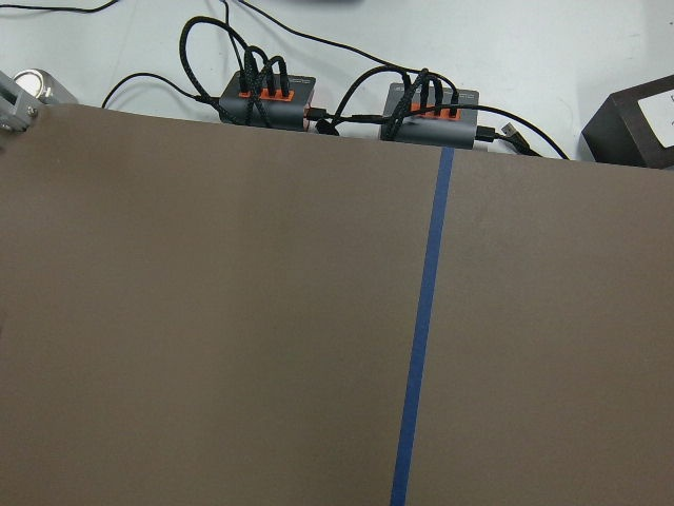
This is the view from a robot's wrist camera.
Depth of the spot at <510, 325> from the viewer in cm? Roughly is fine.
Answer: 36cm
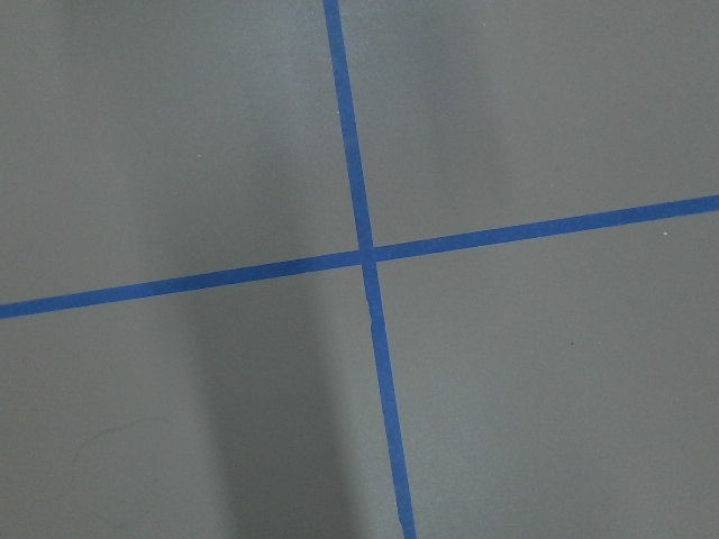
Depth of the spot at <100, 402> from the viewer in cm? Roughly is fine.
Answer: 37cm
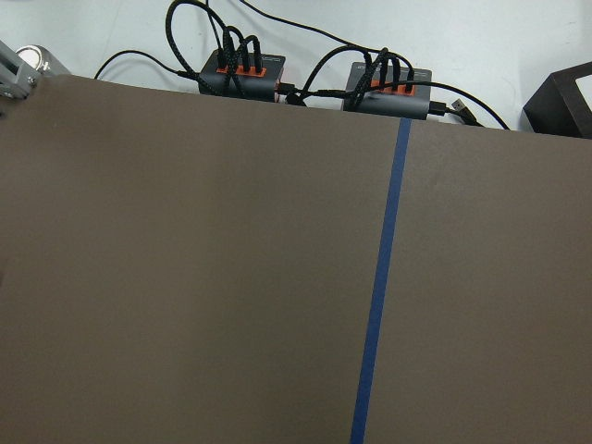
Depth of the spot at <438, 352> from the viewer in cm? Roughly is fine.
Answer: 34cm
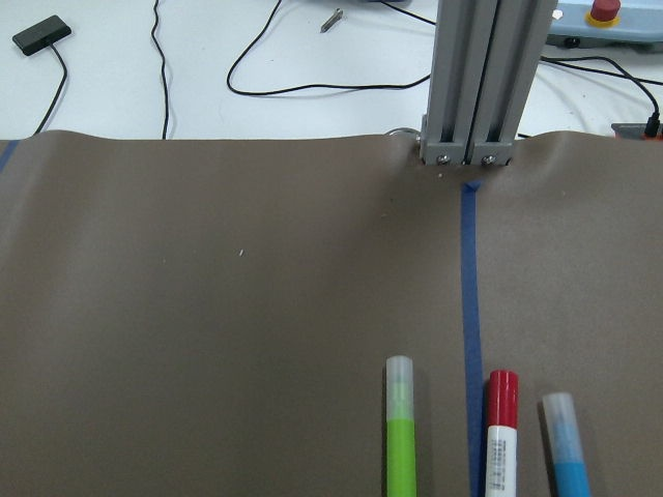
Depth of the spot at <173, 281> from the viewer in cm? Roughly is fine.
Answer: 36cm
